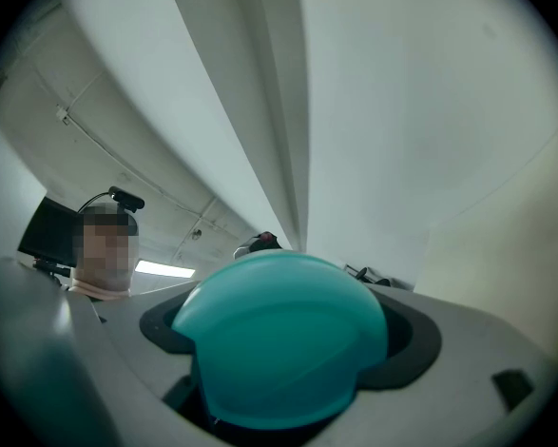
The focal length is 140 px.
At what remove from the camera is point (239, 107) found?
0.31 meters

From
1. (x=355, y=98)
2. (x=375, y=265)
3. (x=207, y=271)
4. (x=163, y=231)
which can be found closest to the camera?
(x=355, y=98)

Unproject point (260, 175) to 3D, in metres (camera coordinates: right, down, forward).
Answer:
(-0.073, -0.194, 0.559)

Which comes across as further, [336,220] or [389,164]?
[336,220]

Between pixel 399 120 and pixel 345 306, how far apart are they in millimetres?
372

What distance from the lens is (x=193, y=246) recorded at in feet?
8.60

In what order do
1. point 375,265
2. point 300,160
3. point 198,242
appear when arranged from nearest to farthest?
point 300,160, point 375,265, point 198,242

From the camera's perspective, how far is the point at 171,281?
8.745ft

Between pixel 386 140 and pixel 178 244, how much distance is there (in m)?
3.02

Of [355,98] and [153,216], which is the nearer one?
[355,98]

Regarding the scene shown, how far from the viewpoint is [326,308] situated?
0.242 ft

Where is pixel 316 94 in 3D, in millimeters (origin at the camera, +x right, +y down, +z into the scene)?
(91, -319, 274)

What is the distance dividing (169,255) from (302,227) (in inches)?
96.13

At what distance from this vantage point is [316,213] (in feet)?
3.02

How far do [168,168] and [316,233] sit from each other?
6.177ft

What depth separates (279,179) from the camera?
715 millimetres

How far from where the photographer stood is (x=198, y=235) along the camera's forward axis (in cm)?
215.0

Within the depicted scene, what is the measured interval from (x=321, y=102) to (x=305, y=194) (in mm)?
516

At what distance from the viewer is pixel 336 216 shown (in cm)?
77.6

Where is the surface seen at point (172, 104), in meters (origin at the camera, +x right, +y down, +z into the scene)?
(-0.418, -0.455, 0.378)

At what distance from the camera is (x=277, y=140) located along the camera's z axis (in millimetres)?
518

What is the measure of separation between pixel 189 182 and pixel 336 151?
206.5cm
